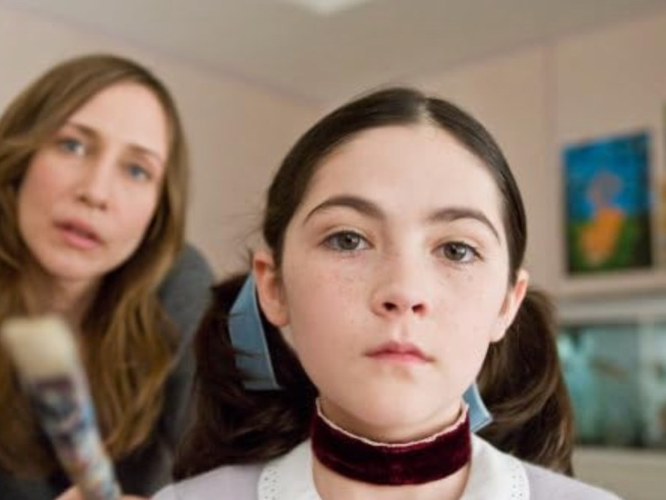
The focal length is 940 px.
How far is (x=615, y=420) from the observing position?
2872 millimetres

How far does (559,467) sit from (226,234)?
8.87 ft

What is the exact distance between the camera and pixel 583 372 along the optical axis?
2944 millimetres

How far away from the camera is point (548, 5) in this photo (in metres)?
3.01

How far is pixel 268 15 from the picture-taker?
3.12m

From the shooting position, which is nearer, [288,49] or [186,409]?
[186,409]

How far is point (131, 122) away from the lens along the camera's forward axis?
1219mm

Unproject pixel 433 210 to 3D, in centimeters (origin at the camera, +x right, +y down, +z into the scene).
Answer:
(7, -3, 69)

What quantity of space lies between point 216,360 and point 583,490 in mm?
359

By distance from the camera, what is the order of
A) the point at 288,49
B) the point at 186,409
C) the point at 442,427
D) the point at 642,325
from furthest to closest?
the point at 288,49 > the point at 642,325 > the point at 186,409 > the point at 442,427

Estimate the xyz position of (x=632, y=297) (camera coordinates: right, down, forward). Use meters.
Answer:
(0.89, 0.14, 2.82)

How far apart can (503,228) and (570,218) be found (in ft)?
8.34

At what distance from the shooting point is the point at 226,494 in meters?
0.78

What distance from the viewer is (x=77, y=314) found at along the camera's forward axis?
1305 millimetres

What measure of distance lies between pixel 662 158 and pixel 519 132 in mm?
513

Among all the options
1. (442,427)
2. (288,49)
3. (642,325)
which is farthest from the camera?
(288,49)

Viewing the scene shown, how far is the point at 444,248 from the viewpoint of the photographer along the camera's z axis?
694 millimetres

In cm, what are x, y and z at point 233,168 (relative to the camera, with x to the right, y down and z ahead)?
(-39, -32, 369)

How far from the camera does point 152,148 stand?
48.4 inches

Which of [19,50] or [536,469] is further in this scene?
[19,50]

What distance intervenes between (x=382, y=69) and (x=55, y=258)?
8.27ft

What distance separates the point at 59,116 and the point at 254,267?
501 millimetres

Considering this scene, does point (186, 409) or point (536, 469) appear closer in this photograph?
point (536, 469)
